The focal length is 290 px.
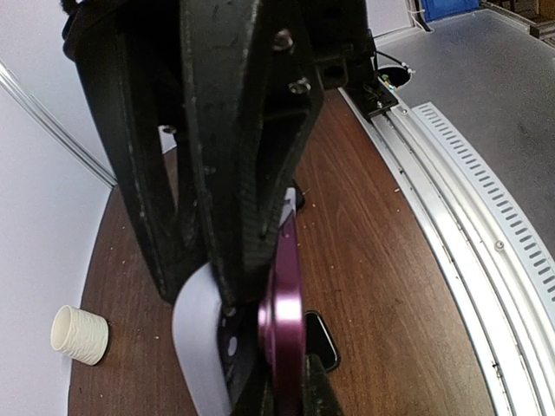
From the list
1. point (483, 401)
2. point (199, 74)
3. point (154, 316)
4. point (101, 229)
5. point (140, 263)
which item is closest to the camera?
point (199, 74)

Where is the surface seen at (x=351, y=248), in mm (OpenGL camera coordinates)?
(82, -39, -356)

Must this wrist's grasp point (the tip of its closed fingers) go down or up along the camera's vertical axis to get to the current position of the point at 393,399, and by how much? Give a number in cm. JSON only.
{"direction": "down", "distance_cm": 12.7}

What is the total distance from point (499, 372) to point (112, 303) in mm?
627

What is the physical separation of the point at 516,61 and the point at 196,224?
2.158ft

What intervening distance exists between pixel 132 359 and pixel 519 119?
0.73 metres

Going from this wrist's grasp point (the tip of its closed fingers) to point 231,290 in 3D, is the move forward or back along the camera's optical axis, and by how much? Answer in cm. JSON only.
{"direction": "back", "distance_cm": 3.2}

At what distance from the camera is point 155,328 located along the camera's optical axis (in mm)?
417

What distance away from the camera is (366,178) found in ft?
1.33

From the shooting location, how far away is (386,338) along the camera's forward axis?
277 mm

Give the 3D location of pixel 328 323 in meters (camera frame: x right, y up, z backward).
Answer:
(0.048, -0.121, -0.314)

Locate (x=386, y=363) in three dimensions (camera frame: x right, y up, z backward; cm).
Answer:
(10.3, -15.0, -26.2)

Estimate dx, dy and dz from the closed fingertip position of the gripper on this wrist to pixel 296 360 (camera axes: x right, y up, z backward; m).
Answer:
(0.001, 0.021, 0.033)

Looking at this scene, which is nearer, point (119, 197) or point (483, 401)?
point (483, 401)

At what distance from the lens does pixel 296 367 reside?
0.199ft

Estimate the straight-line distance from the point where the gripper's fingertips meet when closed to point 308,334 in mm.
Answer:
228

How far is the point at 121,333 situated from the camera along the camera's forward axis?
1.445 feet

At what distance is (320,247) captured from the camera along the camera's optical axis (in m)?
0.38

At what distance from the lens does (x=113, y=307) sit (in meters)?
0.49

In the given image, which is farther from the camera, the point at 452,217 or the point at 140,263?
the point at 140,263

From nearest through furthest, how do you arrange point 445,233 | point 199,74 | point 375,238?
point 199,74 < point 445,233 < point 375,238

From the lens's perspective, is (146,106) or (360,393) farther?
(360,393)

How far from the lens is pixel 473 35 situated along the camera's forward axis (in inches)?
19.47

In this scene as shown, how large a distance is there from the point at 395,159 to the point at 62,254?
76.2 cm

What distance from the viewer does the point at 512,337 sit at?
0.704ft

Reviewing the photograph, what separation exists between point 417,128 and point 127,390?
62.7 cm

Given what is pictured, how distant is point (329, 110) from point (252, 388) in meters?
0.54
